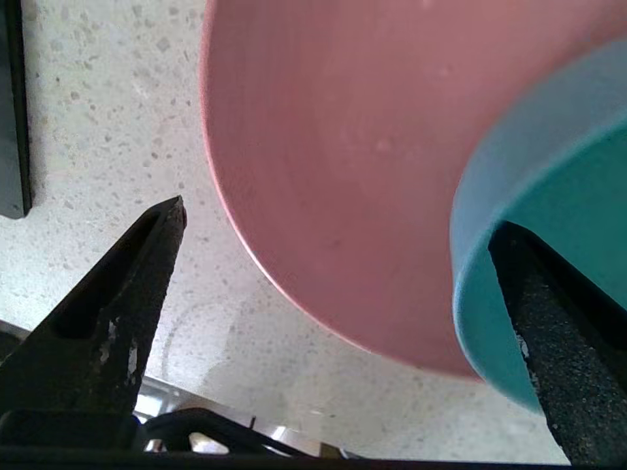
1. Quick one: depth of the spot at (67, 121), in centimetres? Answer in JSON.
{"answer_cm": 16.5}
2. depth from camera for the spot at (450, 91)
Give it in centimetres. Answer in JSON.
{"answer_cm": 13.4}
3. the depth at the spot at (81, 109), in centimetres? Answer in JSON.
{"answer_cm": 16.1}
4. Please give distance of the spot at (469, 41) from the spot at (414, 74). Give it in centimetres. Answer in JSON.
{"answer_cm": 1.7}
